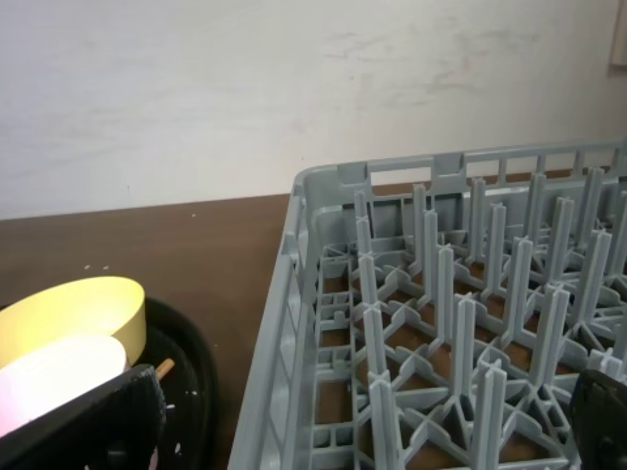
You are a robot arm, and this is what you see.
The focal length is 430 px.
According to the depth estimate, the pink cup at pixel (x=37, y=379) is 0.243 m from the camera.
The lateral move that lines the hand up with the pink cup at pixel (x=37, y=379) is 0.188 m to the left.
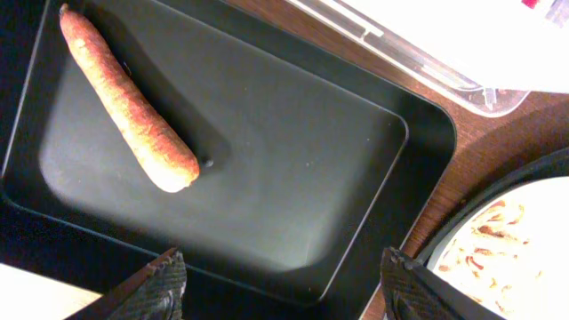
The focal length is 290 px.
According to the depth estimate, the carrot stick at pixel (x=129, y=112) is 0.179 m from the camera.
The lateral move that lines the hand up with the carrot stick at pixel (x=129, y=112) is 0.097 m to the left.
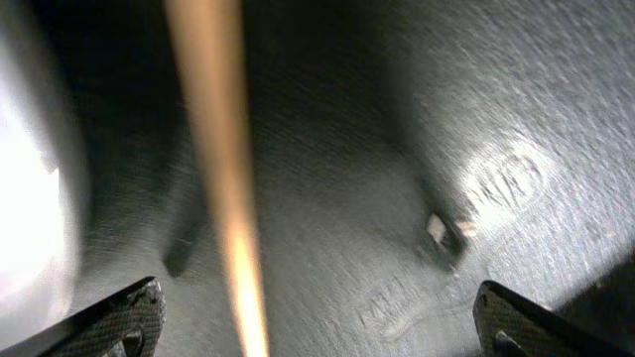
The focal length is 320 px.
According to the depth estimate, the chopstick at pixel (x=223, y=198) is 0.087 m from the camera.
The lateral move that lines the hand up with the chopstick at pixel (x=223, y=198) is 0.024 m to the left.
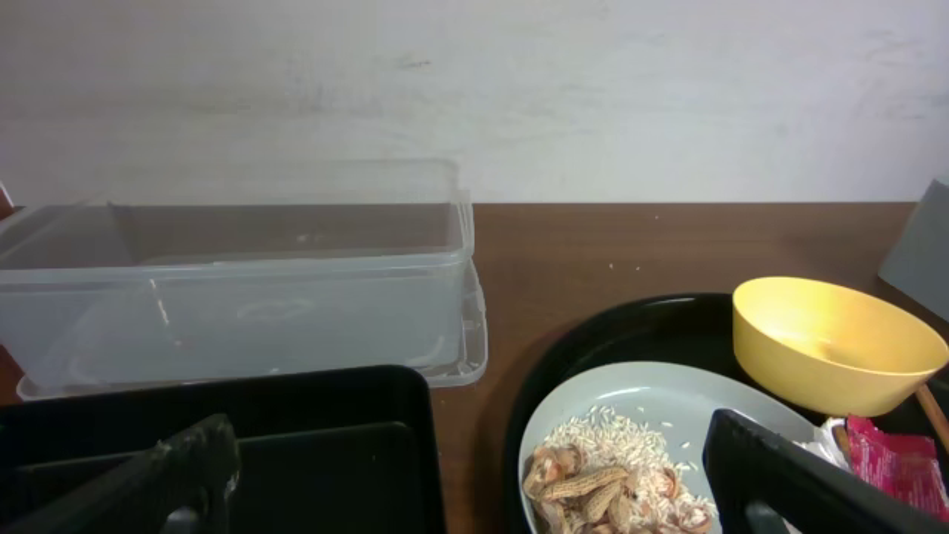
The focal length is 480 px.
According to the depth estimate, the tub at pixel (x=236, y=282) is 0.285 m from the camera.
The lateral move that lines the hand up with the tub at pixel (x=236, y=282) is 0.143 m to the left.
